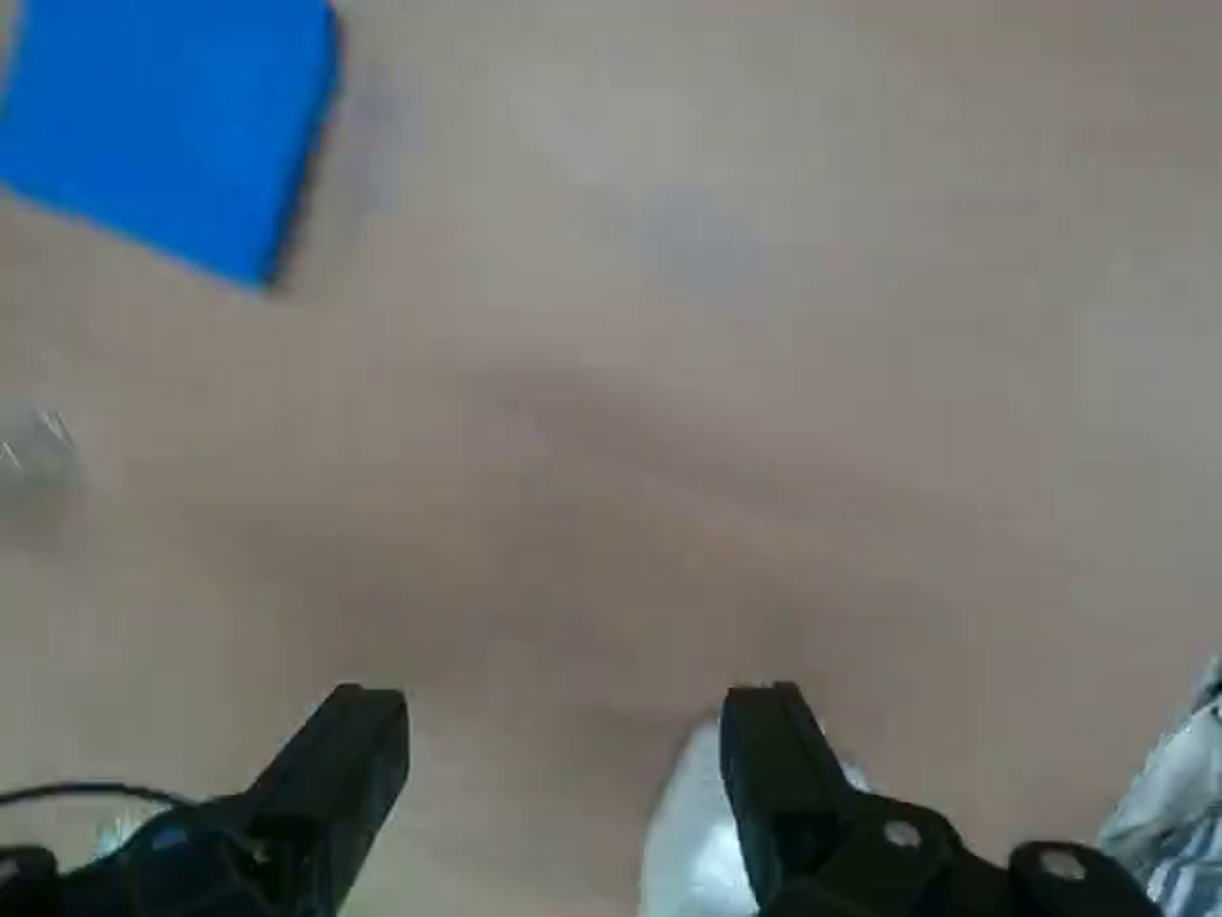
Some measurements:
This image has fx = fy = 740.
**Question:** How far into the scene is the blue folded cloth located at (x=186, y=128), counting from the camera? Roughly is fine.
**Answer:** ~462 millimeters

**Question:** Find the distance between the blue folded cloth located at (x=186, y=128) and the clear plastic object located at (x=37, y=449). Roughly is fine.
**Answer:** ~265 millimeters

